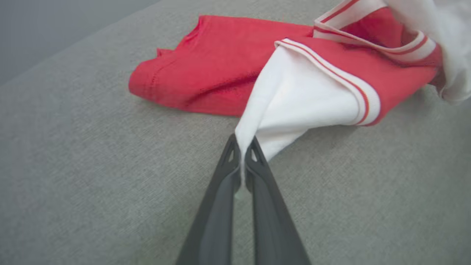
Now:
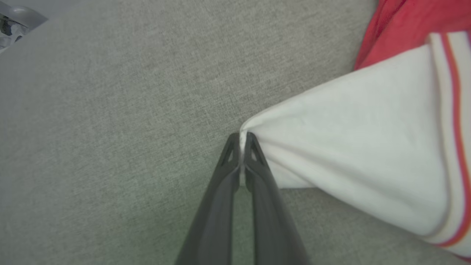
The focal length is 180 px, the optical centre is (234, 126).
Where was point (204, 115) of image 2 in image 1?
[46, 159]
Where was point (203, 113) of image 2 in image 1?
[45, 158]
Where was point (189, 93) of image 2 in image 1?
[36, 148]
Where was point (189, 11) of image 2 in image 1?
[42, 97]
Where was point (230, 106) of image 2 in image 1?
[62, 149]
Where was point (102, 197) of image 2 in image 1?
out of view
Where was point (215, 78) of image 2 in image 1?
[54, 134]
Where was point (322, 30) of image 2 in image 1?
[121, 93]
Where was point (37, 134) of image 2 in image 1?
out of view
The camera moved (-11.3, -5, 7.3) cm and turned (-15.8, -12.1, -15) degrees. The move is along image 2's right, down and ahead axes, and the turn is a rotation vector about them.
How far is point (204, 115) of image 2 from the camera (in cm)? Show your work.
In image 1: (46, 159)
Lens distortion: too large to triangulate
Depth by eye ≈ 10.9 cm
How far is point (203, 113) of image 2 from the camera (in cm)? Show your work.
In image 1: (45, 158)
Lens distortion: too large to triangulate
Depth by eye ≈ 11.0 cm
